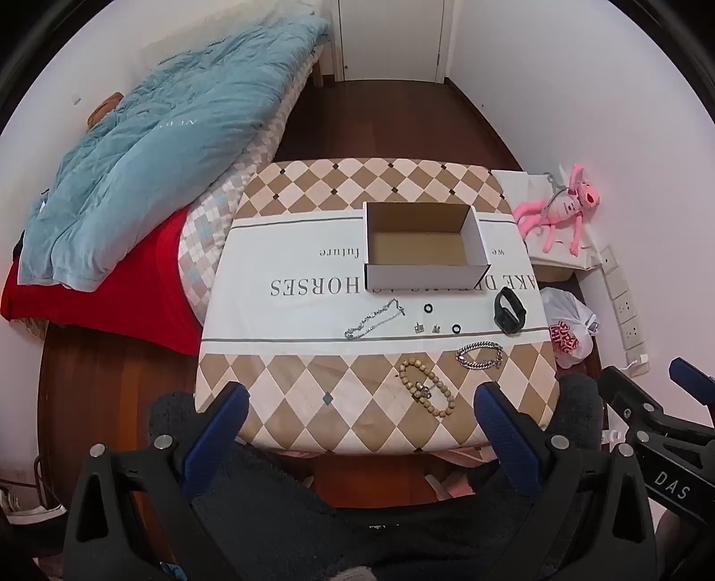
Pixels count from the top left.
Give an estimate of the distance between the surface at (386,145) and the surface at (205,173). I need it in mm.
The 3D distance between the surface at (386,145) and the surface at (205,173) comes to 1109 millimetres.
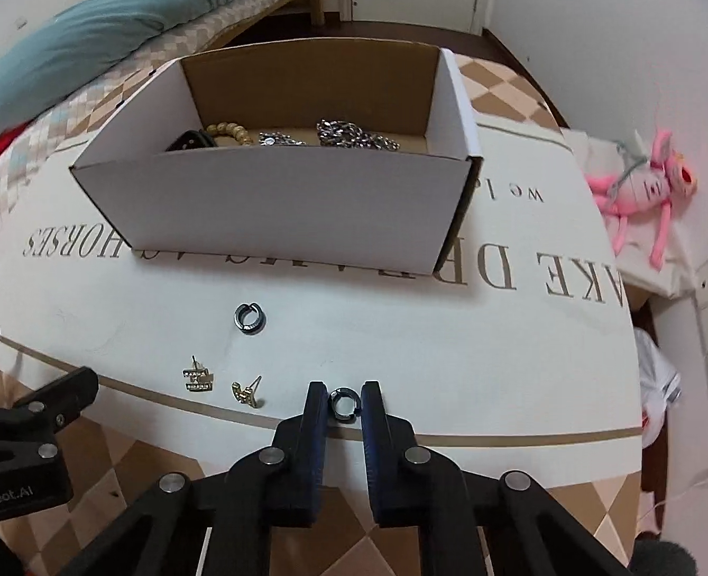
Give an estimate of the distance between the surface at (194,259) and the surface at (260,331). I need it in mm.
The 3D distance between the surface at (194,259) and the surface at (260,331) comes to 59 millimetres.
